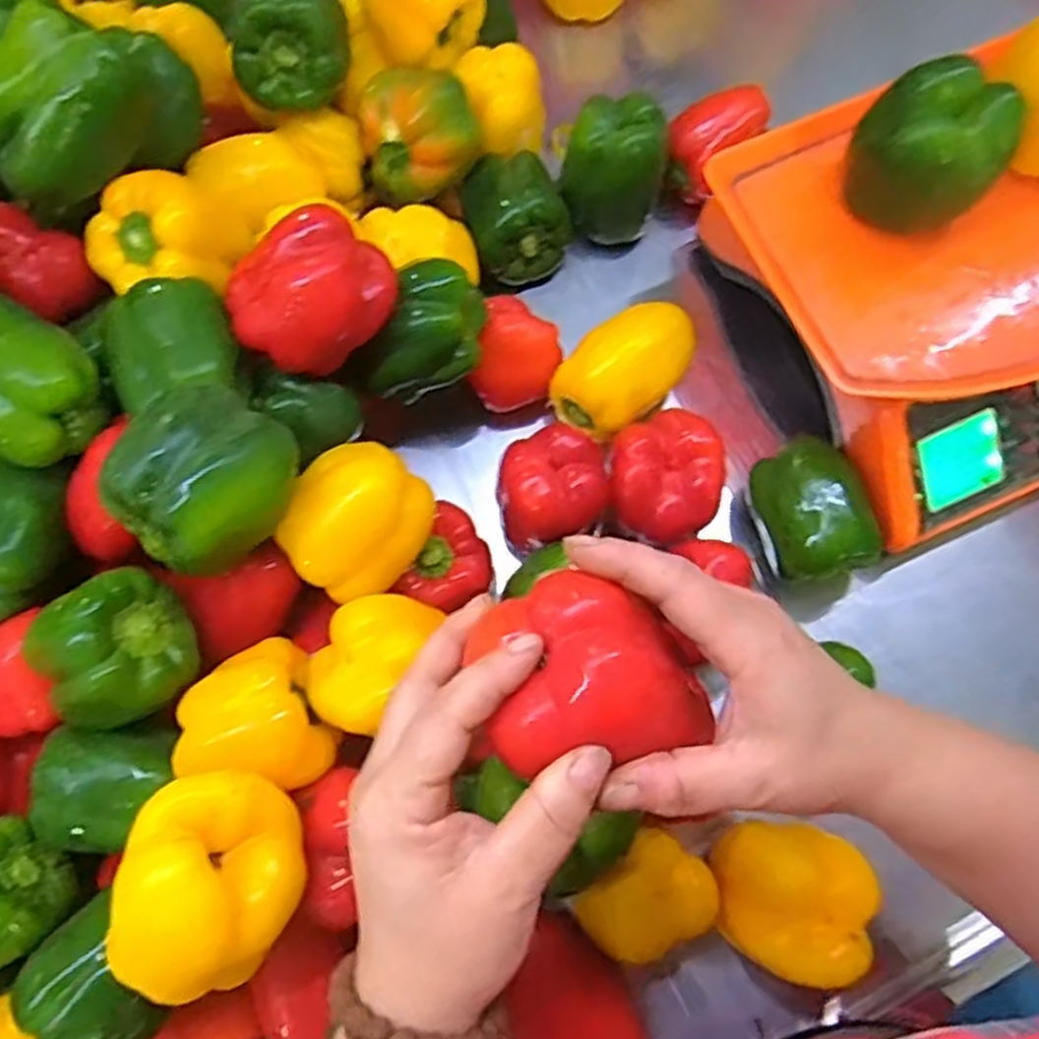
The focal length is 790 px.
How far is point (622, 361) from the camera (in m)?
0.52
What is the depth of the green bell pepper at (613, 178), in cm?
60.1
